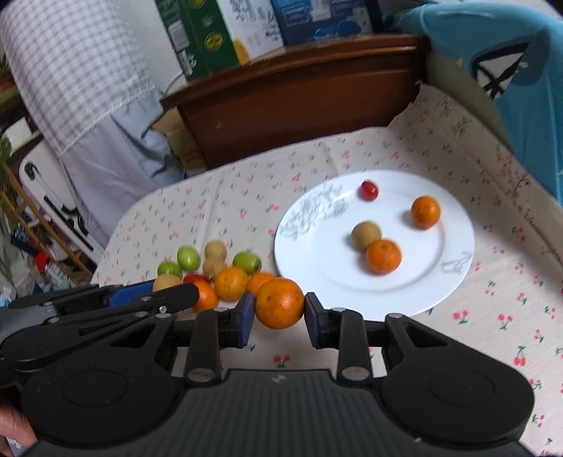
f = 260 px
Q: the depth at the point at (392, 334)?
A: Approximately 7.7 cm
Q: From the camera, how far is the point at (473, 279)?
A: Approximately 18.2 cm
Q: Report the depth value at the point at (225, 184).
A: Approximately 41.8 cm
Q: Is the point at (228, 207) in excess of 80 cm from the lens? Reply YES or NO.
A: NO
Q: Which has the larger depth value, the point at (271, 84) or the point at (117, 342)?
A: The point at (271, 84)
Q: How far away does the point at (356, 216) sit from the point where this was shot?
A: Approximately 28.1 cm
